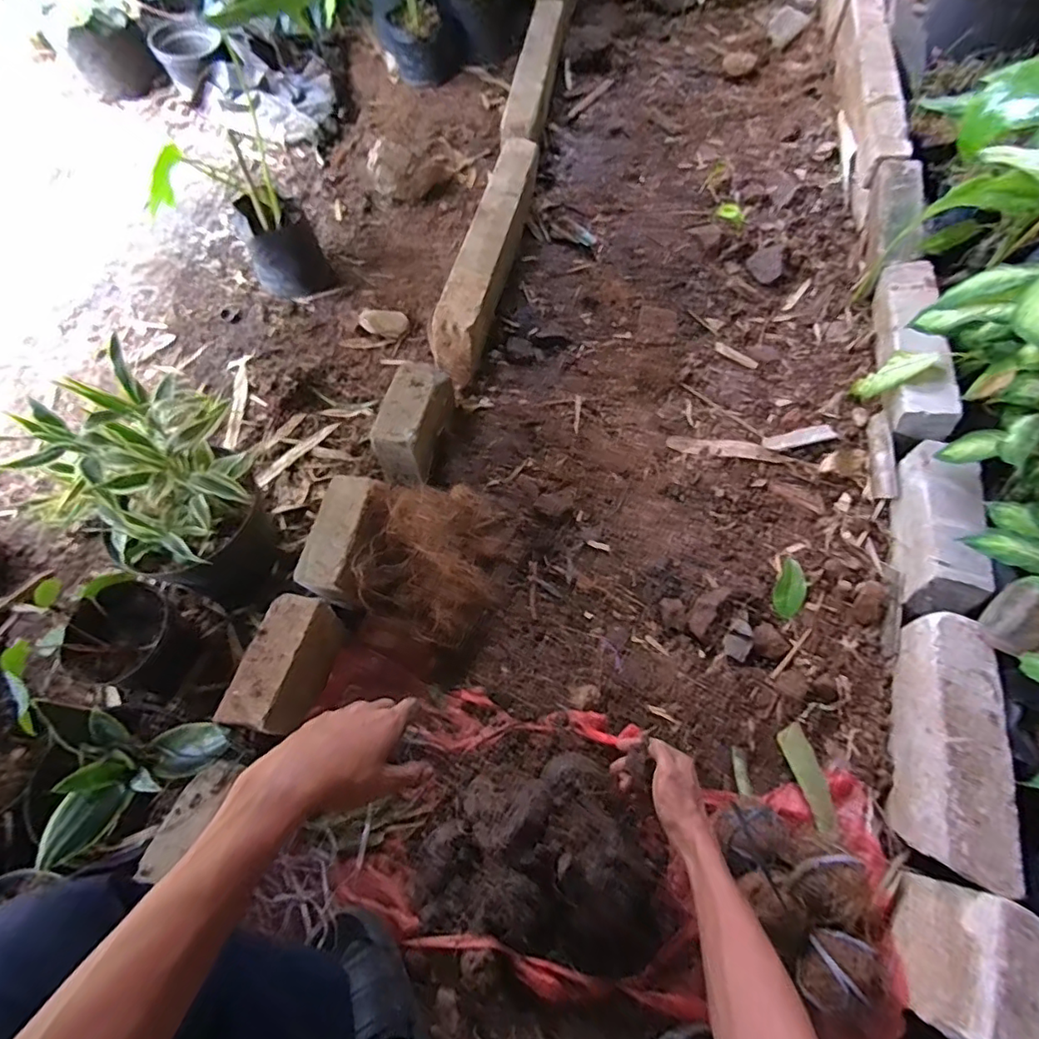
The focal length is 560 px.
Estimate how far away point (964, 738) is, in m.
0.670
